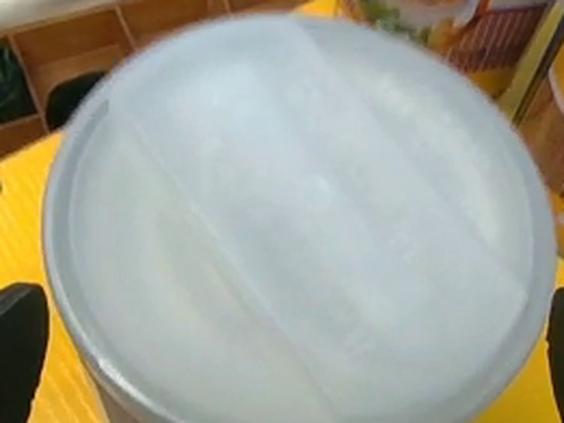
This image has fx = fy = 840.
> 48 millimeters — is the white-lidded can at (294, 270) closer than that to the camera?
no
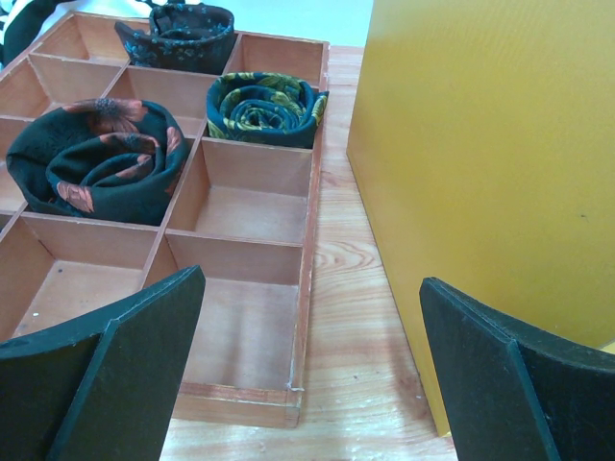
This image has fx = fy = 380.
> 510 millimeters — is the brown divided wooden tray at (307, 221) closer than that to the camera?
yes
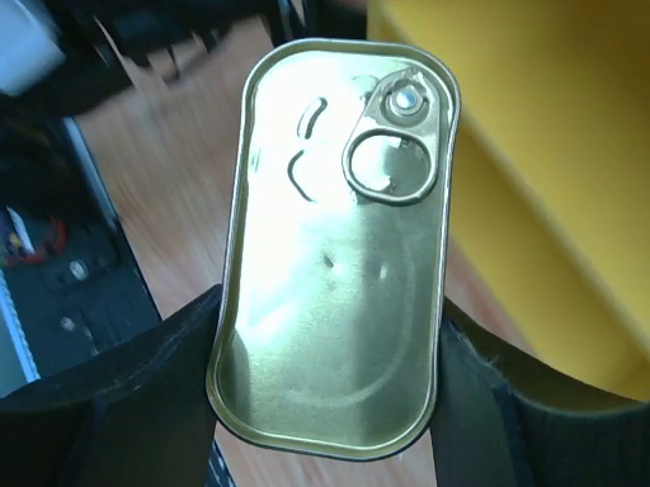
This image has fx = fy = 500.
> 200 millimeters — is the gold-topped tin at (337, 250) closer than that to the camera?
yes
